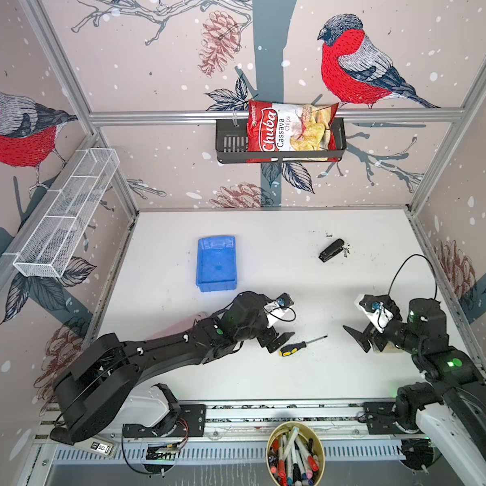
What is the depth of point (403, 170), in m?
1.15
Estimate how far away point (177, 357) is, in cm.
52.1
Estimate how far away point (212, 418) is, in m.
0.76
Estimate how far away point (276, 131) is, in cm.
89.2
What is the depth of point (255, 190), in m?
1.21
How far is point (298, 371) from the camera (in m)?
0.84
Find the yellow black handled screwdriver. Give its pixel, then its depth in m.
(291, 349), 0.844 m
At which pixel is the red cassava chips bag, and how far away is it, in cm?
(278, 131), 89.3 cm
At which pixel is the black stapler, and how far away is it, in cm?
(335, 248), 106.0 cm
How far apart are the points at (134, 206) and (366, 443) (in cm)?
114.1
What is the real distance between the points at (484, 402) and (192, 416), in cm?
63.0
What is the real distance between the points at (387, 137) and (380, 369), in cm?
75.8
